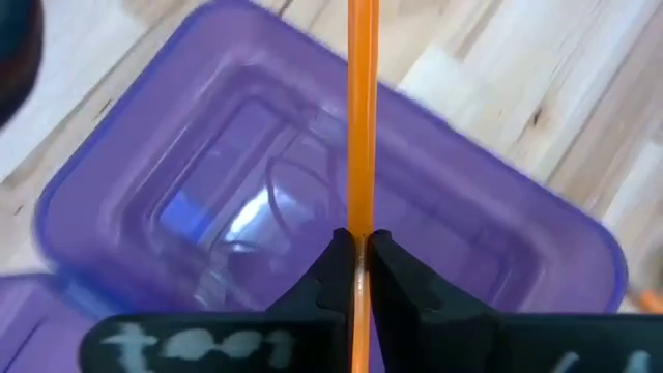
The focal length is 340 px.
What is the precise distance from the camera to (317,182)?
0.174 meters

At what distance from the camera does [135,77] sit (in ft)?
0.593

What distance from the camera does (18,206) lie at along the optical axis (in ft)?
0.547

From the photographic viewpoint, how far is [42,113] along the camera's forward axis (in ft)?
0.577

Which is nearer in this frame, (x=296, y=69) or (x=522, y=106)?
(x=296, y=69)

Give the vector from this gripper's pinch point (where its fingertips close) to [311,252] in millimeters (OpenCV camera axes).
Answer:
(-21, 12, 58)

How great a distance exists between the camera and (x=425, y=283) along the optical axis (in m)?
0.071

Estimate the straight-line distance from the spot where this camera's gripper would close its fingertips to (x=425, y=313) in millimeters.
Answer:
51

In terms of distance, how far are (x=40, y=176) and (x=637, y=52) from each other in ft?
1.109

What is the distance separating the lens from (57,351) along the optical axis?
147mm

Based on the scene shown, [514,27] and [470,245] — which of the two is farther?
[514,27]

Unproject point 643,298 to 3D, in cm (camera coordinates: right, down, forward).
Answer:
(15.7, 5.5, 16.8)

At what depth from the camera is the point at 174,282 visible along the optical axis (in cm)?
15.9

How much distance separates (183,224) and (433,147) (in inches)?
5.01

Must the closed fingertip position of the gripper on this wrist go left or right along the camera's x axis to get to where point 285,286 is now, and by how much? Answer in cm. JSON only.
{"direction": "left", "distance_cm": 3.4}

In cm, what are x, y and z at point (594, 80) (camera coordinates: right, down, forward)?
(15.0, -6.3, 19.1)

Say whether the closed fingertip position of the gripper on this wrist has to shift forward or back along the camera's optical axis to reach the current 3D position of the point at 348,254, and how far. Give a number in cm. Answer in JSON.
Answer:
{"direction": "back", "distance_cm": 2.3}

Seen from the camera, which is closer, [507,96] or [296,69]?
[296,69]

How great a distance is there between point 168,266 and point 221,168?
0.178 ft

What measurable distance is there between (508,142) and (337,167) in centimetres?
9.5

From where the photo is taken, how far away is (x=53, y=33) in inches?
7.23

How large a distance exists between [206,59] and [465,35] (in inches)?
5.66

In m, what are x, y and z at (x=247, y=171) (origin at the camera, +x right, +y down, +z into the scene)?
(-0.045, -0.009, 0.173)

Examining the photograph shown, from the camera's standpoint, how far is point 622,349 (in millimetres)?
37
